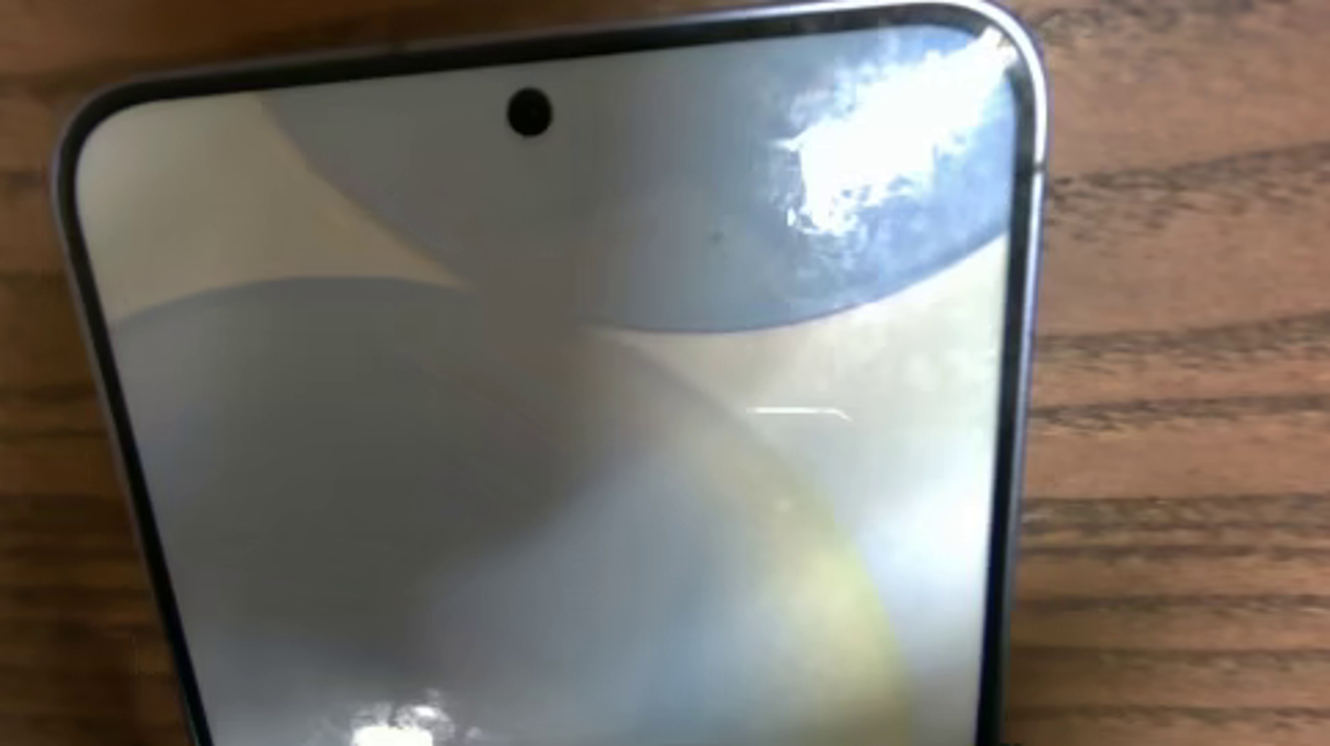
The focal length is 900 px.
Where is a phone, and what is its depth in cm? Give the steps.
Pixel: (546, 466)
Endpoints: (130, 489), (1017, 489)
Apparent size = 1017 - 130 = 887 px
Actual size ≈ 7.9 cm
Depth = focal length * actual size / apparent size = 900 * 7.9 / 887 = 8.0 cm
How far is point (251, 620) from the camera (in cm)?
8.3
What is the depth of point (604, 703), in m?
0.084
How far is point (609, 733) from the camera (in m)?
0.084
